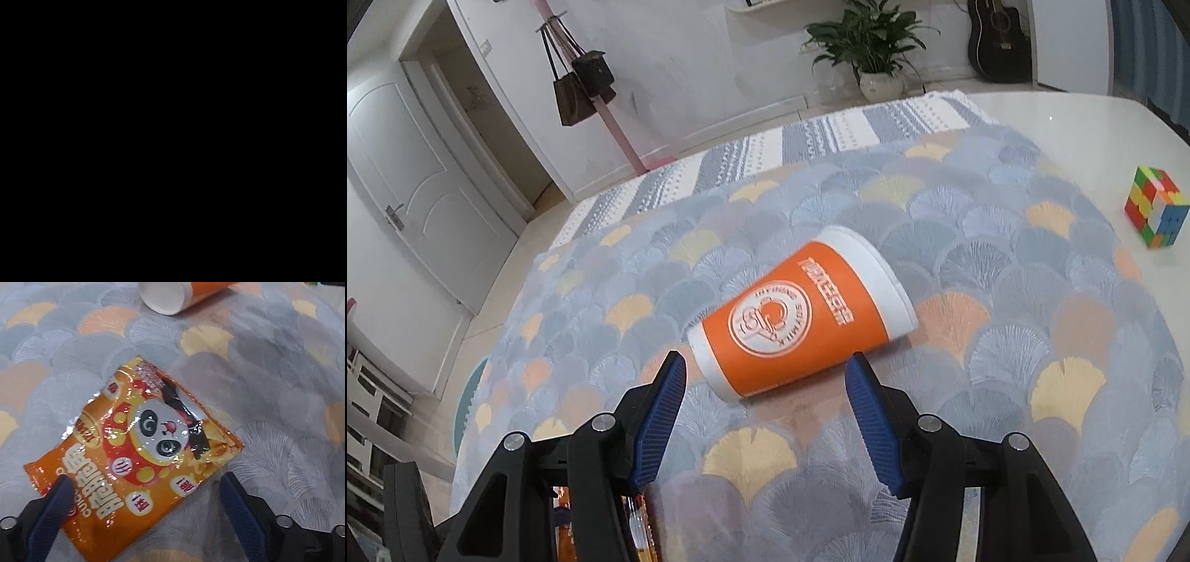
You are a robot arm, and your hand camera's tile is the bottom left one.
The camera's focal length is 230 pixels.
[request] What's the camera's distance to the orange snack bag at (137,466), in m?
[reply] 0.113
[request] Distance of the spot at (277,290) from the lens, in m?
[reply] 0.260
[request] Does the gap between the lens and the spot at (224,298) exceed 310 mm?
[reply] No.
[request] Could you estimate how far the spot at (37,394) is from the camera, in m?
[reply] 0.133
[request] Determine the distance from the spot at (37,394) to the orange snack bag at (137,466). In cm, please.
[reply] 8.7
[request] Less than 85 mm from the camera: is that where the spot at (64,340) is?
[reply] No.
